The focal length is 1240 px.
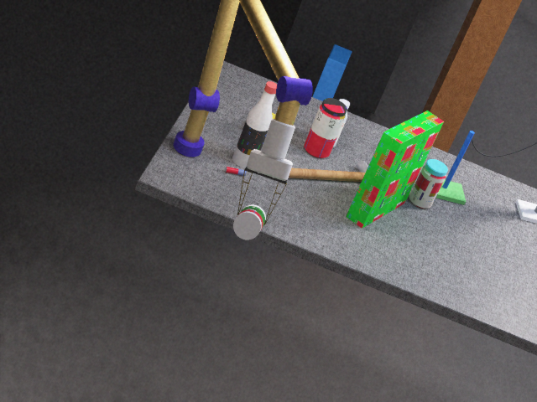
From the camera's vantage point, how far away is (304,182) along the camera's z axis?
3.129 m

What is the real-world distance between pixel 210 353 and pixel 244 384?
5.83 inches

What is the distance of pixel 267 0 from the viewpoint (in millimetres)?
5856

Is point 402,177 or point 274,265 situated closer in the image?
point 402,177

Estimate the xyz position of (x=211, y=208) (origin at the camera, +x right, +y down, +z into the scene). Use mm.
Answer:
(-134, 19, 2910)

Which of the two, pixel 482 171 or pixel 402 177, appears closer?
pixel 402 177

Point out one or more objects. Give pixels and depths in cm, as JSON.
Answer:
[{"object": "bottle", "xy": [255, 126], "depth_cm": 302.7}, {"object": "jar", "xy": [428, 183], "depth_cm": 316.1}]

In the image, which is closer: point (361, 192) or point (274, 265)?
point (361, 192)

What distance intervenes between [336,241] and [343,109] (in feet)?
1.303

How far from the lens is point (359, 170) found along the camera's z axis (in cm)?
324.3

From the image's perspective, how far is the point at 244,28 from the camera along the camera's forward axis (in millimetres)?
5547

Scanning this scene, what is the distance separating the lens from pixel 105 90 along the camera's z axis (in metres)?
4.762

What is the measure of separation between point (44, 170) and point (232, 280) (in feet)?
2.491

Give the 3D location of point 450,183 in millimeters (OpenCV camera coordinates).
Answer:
(485, -46, 3326)

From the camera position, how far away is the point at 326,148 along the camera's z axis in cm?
322.5

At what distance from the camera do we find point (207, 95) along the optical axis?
2972mm

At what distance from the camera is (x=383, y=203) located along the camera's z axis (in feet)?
10.047

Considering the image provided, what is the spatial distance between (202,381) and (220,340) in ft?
0.666
